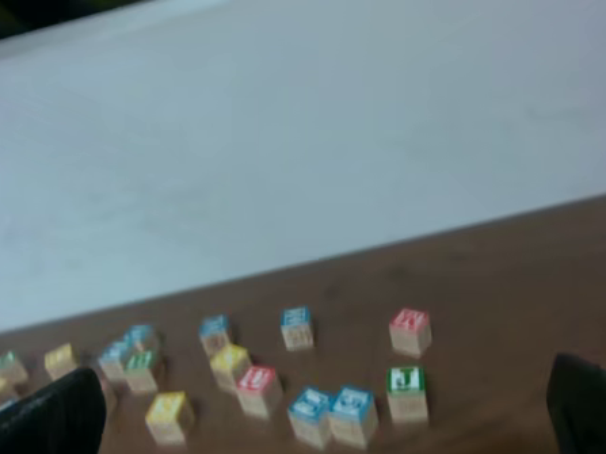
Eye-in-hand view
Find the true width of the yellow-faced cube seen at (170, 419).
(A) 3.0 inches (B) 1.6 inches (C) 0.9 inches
B
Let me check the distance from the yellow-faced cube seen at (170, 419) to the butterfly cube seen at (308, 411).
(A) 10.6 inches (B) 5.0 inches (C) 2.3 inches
B
